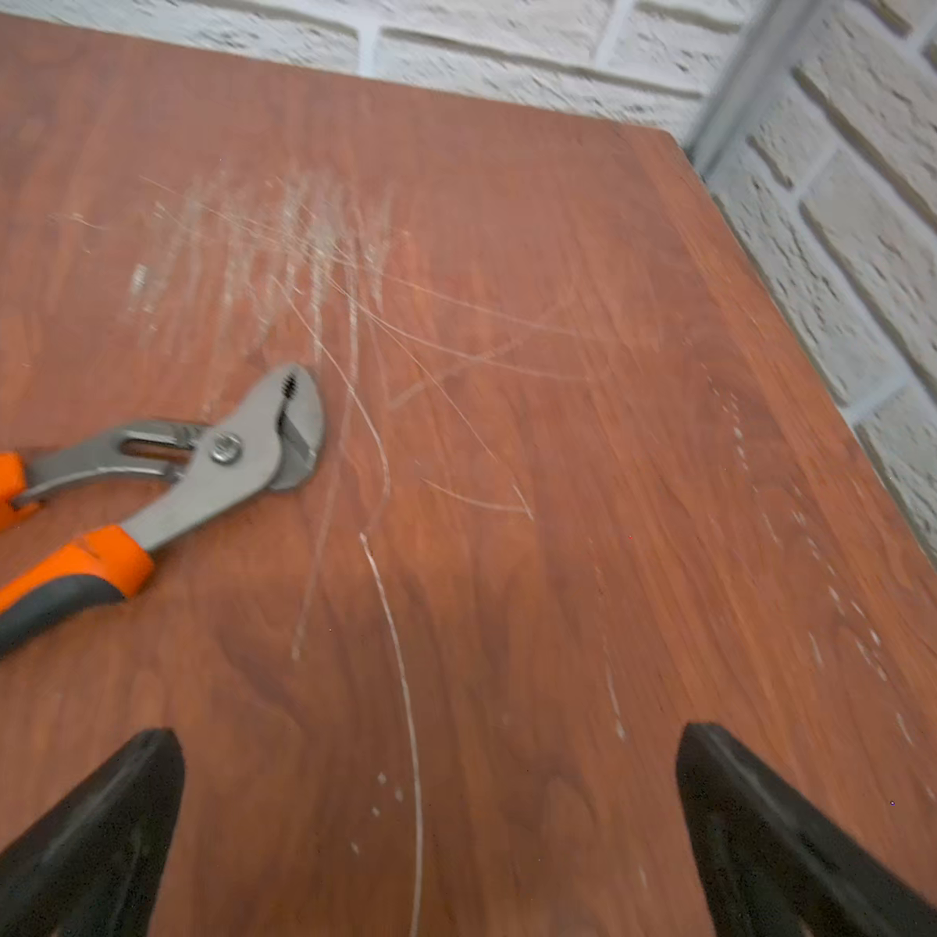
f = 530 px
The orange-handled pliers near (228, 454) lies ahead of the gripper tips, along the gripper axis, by 8.6 cm.
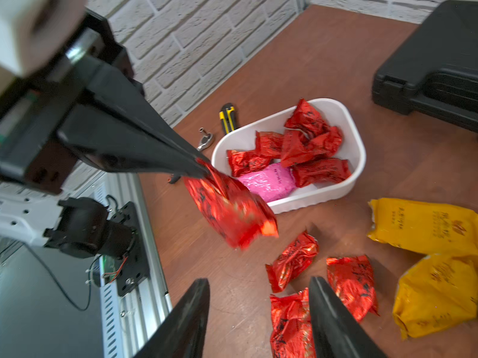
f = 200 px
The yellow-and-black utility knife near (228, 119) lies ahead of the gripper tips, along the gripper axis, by 44.1 cm.
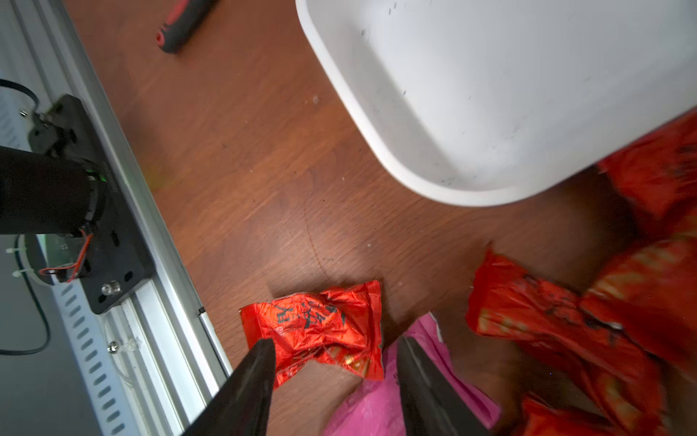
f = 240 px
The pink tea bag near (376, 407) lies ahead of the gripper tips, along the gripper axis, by 1.5 cm.
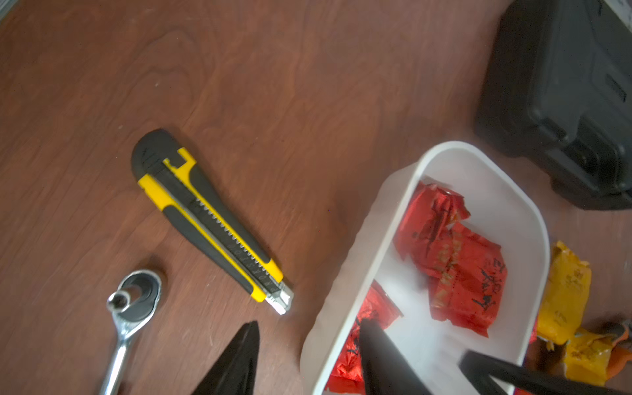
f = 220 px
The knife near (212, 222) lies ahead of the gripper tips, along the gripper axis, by 8.3 cm.
